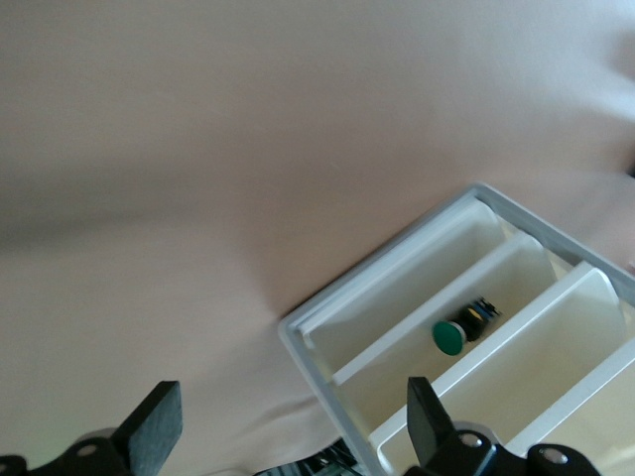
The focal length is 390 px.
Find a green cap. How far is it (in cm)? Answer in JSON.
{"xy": [448, 334], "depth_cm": 42.4}
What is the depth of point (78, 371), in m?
0.320
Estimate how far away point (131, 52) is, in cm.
20.0
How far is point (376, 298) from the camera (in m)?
0.434
